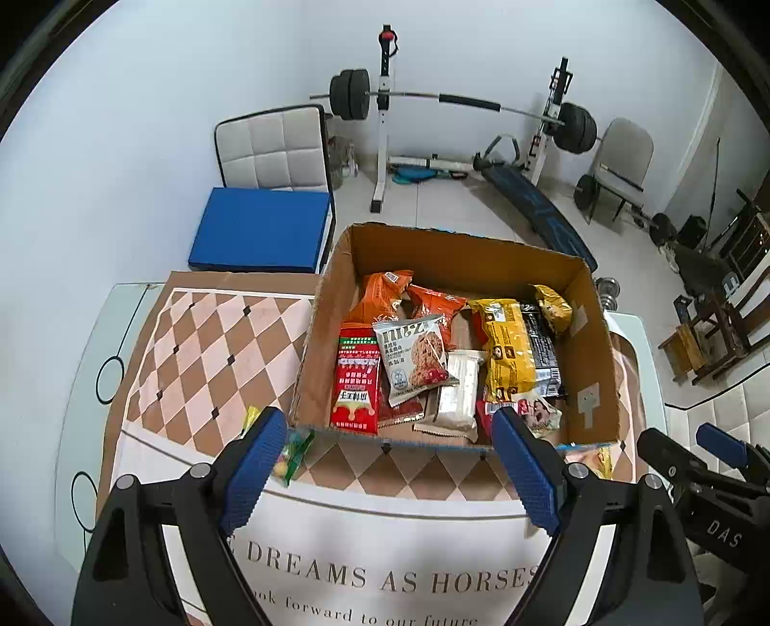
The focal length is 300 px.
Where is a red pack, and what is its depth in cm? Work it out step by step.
Position in the image: (356, 381)
Opposite edges: (353, 431), (362, 328)
Apparent size = sqrt((362 - 353)**2 + (431 - 328)**2) = 103 px
Physical size ~ 12.8 cm
Depth = focal length * physical size / apparent size = 300 * 12.8 / 103 = 37.3 cm
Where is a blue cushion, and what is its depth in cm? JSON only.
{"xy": [250, 229], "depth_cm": 80.9}
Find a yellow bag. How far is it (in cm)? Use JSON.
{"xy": [498, 316], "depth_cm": 37.2}
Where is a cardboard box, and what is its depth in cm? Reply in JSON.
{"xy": [466, 266], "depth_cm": 39.3}
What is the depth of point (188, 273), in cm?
47.5
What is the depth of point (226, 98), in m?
0.703
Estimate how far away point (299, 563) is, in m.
0.254
